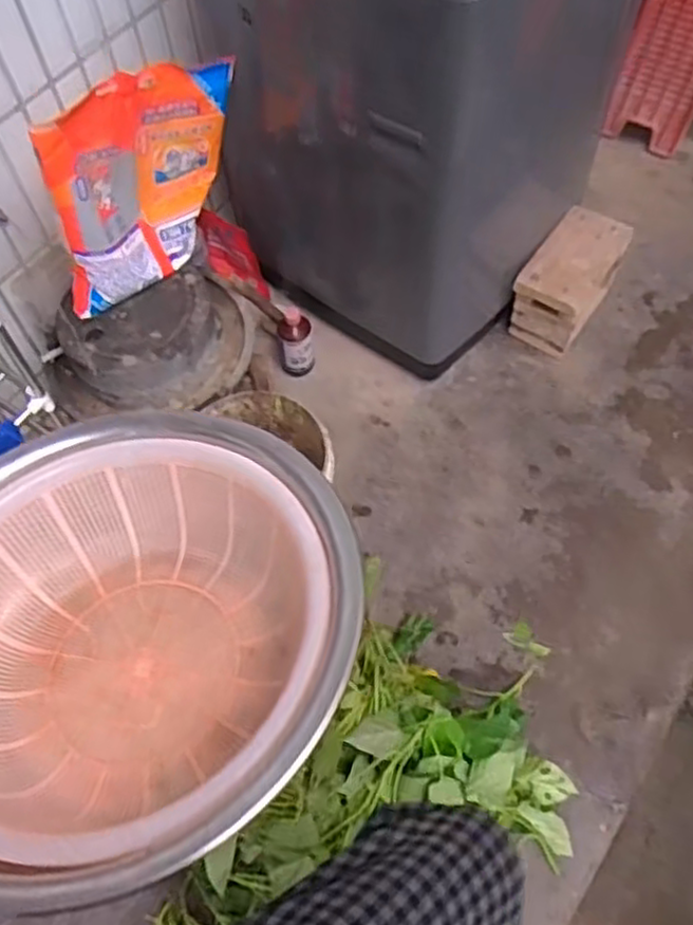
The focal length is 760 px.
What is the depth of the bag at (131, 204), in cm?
125.0
